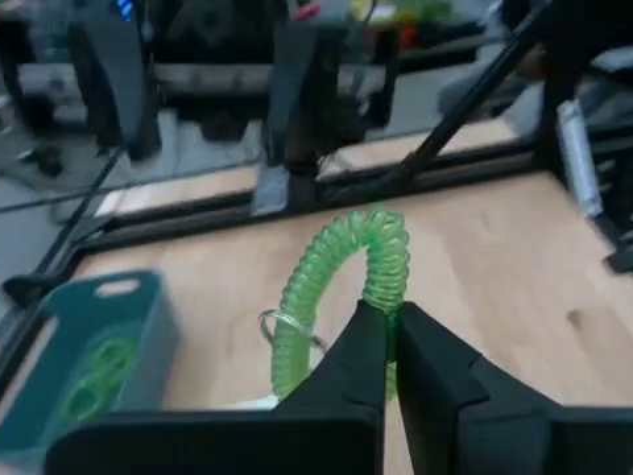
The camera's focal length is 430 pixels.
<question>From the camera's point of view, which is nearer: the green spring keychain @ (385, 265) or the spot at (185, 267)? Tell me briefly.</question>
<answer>the green spring keychain @ (385, 265)</answer>
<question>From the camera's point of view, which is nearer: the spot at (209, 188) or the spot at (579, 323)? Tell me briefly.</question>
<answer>the spot at (579, 323)</answer>
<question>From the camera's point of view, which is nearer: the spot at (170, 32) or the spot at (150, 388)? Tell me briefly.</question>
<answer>the spot at (170, 32)</answer>
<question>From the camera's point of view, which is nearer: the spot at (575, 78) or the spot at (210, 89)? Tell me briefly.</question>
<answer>the spot at (210, 89)</answer>
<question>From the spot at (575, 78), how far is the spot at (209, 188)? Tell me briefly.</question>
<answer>About 57.5 centimetres.</answer>
